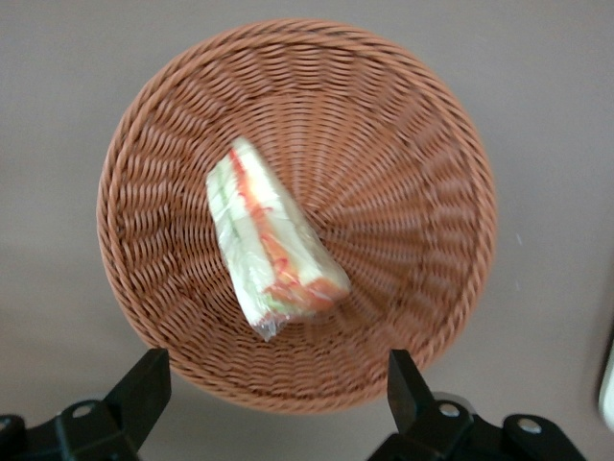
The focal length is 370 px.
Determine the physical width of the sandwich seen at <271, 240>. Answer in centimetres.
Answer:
approximately 5.8 cm
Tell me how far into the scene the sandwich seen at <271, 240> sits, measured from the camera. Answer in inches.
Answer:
approximately 8.6 in
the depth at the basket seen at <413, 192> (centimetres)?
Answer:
approximately 30.6 cm
